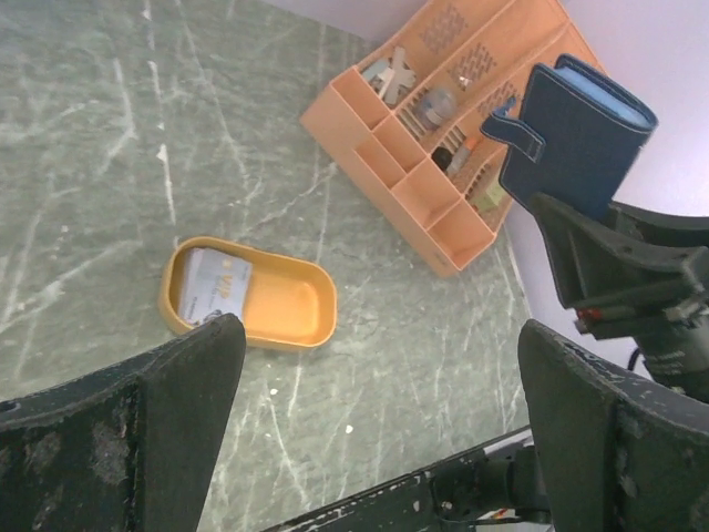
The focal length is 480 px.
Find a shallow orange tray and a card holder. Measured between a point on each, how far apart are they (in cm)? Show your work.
Shallow orange tray: pixel (288, 309), depth ~ 57.4 cm
Card holder: pixel (575, 137), depth ~ 27.5 cm
Offset across the image ~ 26.6 cm
Depth offset = 57.4 - 27.5 = 29.9 cm
Distance = sqrt(offset across the image**2 + depth offset**2) = sqrt(26.6**2 + 29.9**2) = 40.0 cm
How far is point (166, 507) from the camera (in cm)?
9.9
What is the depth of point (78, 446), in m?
0.072
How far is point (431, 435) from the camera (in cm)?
65.3
